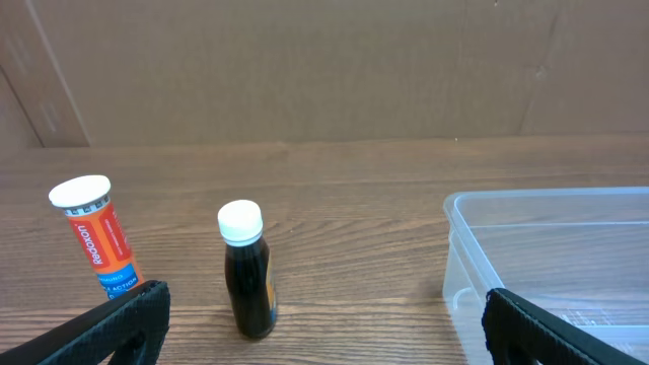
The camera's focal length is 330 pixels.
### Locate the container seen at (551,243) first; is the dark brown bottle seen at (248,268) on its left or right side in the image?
left

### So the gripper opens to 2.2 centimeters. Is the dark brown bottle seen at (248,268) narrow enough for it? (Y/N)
N

